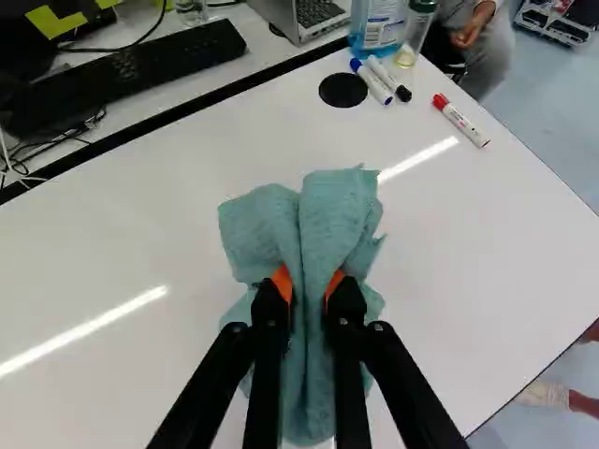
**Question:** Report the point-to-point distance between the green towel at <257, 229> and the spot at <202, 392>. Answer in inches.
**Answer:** About 3.5 inches

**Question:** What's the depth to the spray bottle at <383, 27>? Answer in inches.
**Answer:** About 15.3 inches

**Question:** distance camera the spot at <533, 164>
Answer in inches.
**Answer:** About 13.9 inches

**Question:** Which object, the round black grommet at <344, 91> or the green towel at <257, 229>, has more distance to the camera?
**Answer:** The round black grommet

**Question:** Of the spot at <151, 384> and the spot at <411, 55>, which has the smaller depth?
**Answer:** The spot at <151, 384>

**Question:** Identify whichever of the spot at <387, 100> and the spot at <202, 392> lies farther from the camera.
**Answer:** The spot at <387, 100>

